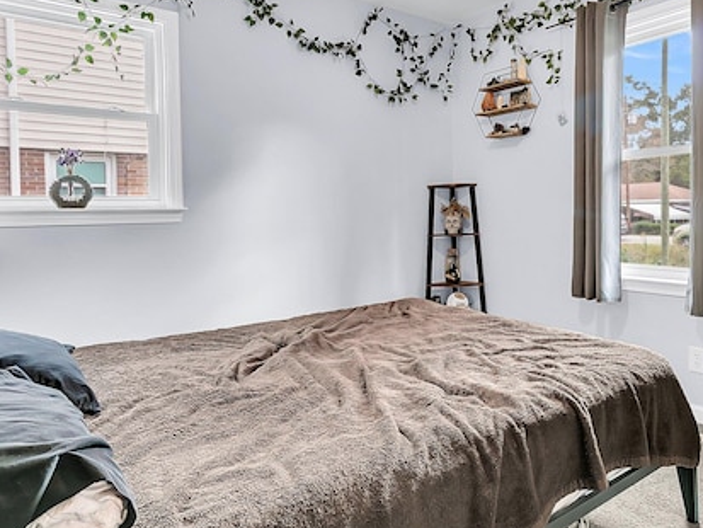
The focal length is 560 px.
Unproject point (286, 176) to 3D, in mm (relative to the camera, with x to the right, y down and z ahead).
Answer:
(-392, -555, 3542)

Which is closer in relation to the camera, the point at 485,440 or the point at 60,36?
the point at 485,440

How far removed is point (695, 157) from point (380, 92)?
2120 millimetres

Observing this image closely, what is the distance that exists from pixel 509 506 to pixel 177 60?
2.78m

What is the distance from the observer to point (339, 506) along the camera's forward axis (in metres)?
1.12

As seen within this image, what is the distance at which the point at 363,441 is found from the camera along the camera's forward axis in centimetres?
131

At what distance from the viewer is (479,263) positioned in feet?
13.2

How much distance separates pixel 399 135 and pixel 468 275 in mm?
1182

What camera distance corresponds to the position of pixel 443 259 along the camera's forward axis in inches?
168

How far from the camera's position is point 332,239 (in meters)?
3.75

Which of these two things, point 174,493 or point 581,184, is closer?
point 174,493

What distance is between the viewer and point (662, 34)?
2811 millimetres

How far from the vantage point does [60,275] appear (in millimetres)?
2931

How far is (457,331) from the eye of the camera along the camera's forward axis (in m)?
2.31

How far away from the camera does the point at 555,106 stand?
11.1 feet

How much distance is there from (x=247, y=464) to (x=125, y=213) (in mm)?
2131

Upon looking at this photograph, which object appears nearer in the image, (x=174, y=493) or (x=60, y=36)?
(x=174, y=493)

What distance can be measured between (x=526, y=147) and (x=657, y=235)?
1.05m

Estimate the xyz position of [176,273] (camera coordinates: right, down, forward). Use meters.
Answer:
(-0.95, 0.04, 3.22)

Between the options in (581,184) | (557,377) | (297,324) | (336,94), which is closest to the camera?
(557,377)

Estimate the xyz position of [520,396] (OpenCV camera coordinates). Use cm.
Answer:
(47, 37, 152)

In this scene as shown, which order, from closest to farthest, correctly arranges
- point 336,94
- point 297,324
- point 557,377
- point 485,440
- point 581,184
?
1. point 485,440
2. point 557,377
3. point 297,324
4. point 581,184
5. point 336,94

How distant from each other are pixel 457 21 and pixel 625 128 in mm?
1650
